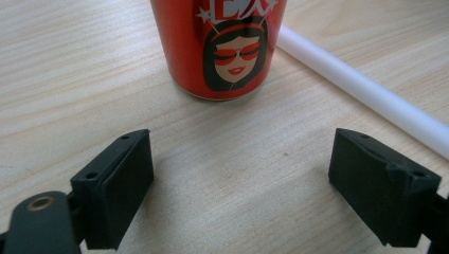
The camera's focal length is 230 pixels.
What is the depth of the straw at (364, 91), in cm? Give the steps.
Physical span ≈ 1.3 cm
Edges: (359, 100), (372, 81)
Span in the image = √((372 − 359)² + (100 − 81)²) = 23 px
Depth = focal length × physical span / span in the image = 230 × 1.3 / 23 = 13.0 cm
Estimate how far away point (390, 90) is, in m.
0.127
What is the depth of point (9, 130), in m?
0.113
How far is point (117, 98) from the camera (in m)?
0.123
